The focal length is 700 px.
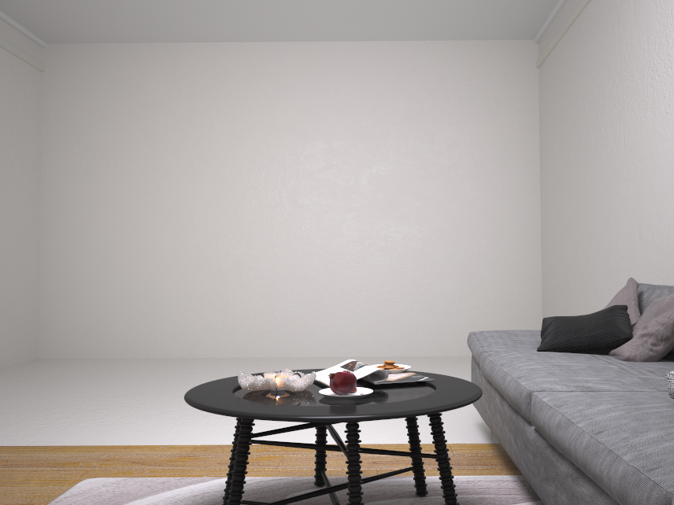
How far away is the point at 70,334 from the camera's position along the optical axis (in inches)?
283

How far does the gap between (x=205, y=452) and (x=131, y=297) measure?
423 cm

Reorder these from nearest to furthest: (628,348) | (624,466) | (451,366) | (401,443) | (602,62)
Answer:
(624,466) < (628,348) < (401,443) < (602,62) < (451,366)

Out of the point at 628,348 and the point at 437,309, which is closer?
the point at 628,348

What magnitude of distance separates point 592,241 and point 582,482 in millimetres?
3890

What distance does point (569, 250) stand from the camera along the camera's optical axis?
5.89 meters

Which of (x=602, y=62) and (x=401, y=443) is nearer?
(x=401, y=443)

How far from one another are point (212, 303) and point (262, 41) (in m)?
2.71

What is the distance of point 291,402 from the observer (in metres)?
2.05

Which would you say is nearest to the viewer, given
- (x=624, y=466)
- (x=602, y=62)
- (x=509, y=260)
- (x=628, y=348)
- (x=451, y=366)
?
(x=624, y=466)

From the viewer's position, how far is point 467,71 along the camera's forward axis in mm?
7041

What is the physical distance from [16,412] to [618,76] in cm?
443

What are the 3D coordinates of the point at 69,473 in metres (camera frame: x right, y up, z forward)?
(-1.09, -0.91, 2.93)

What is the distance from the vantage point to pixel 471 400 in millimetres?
2011

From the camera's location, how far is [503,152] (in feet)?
22.9

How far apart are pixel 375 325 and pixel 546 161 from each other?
2.34 metres

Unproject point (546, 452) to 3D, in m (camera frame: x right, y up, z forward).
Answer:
(0.61, -0.59, 2.02)

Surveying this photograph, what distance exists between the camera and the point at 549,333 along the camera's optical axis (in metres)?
3.12

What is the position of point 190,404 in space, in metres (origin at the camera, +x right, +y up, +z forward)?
(-0.42, -0.44, 2.04)

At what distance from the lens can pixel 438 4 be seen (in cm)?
612

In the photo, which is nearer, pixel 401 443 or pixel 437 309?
pixel 401 443

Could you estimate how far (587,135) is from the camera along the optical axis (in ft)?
17.6

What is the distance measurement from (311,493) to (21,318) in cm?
553
